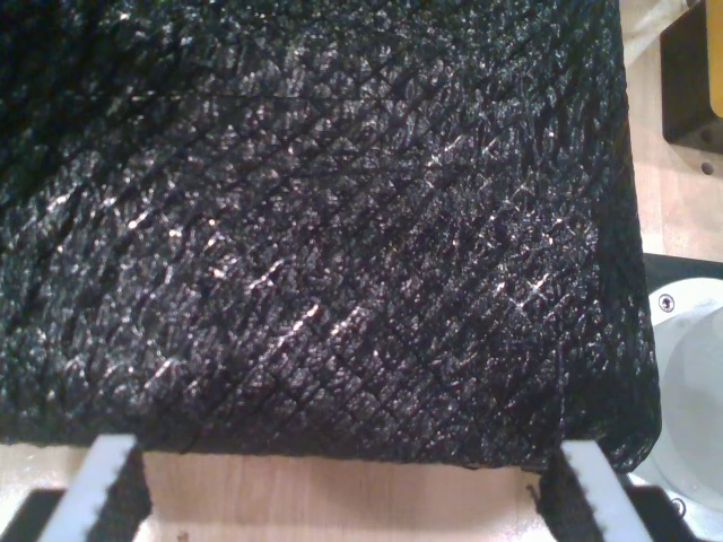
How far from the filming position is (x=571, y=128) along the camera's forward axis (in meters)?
0.245

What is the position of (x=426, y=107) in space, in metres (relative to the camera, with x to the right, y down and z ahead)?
(0.021, -0.056, 0.228)

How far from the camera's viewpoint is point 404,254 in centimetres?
21.1

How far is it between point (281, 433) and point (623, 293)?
124 millimetres

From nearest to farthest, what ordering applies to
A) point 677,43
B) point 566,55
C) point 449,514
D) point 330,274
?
point 330,274 < point 566,55 < point 449,514 < point 677,43

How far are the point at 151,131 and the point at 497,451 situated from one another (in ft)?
0.457

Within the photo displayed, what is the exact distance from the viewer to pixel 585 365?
8.70 inches

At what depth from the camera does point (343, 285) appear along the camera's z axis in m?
0.203

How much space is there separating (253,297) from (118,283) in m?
0.036

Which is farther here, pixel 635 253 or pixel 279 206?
pixel 635 253

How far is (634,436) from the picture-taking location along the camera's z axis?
224 millimetres

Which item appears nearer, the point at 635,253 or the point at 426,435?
the point at 426,435

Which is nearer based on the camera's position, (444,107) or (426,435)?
(426,435)

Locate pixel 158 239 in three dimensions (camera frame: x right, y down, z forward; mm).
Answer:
(-57, -10, 193)

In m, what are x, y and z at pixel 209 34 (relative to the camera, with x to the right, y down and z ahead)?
(-0.047, -0.075, 0.215)

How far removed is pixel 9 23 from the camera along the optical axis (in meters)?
0.200

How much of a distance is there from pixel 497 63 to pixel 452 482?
17.5cm

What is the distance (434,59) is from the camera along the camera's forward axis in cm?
23.5

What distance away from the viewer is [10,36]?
0.653ft

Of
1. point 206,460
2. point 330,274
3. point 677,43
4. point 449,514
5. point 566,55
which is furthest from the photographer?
point 677,43

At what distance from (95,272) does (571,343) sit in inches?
5.67

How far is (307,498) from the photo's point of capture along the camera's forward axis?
0.284 metres
